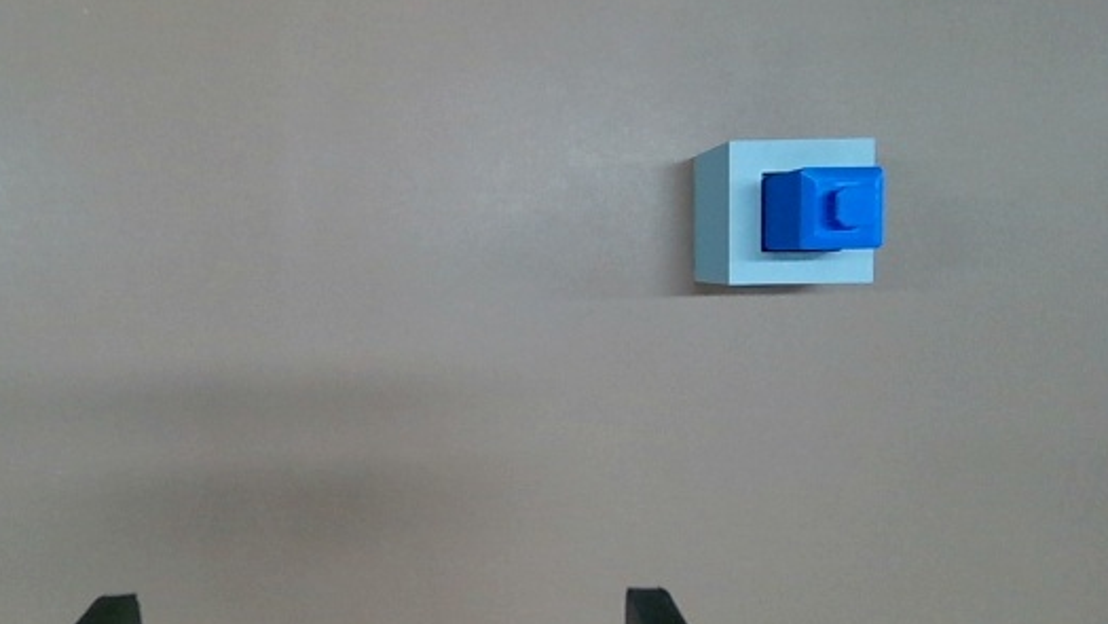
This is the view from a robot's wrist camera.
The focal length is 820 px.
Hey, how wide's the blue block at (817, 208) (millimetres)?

45 mm

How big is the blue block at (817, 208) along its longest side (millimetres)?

69 mm

